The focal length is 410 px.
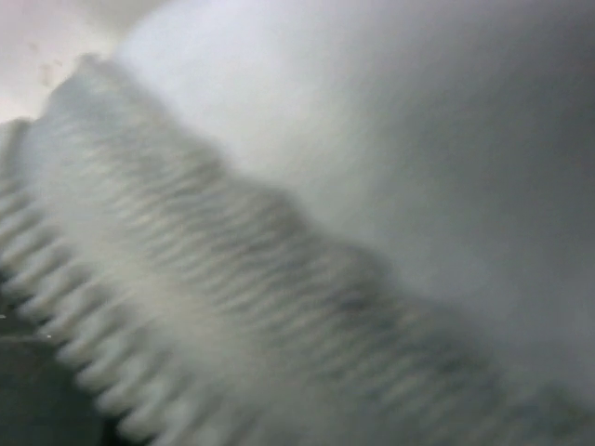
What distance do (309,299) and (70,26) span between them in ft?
0.60

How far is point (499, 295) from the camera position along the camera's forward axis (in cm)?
14.7

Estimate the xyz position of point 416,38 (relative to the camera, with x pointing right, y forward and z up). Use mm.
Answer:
(37, 131, 59)

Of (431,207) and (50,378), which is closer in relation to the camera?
(50,378)

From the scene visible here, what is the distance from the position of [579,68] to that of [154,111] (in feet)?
0.45

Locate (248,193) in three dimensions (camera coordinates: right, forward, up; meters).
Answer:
(-0.017, 0.136, 0.010)

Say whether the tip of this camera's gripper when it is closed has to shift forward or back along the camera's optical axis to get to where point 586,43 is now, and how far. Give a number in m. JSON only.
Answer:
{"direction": "back", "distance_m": 0.027}

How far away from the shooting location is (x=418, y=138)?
0.14 m

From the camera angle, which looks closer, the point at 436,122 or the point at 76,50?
the point at 436,122

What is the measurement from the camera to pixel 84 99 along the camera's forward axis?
0.14 m

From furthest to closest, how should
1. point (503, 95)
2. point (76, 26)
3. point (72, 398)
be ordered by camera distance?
point (76, 26), point (503, 95), point (72, 398)

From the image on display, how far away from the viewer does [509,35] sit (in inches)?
4.93

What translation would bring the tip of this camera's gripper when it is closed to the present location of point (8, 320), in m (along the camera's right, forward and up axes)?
(-0.175, 0.101, -0.047)

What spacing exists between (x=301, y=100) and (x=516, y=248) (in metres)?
0.09

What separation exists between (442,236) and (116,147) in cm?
11.5

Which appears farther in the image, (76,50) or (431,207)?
(76,50)

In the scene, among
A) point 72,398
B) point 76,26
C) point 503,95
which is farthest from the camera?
point 76,26

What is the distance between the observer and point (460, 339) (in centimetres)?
14.5

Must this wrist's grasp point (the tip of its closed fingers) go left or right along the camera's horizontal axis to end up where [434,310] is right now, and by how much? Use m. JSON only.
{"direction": "right", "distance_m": 0.065}

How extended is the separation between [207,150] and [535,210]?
11.0cm

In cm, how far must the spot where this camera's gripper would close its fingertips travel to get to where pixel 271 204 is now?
2.8

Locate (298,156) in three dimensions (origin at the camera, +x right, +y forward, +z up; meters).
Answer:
(0.000, 0.141, 0.023)

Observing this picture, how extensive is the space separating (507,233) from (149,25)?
0.513ft

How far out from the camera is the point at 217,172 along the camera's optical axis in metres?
0.14

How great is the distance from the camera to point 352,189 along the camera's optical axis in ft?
0.46

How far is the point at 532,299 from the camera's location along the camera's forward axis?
146mm

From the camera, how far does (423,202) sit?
0.14m
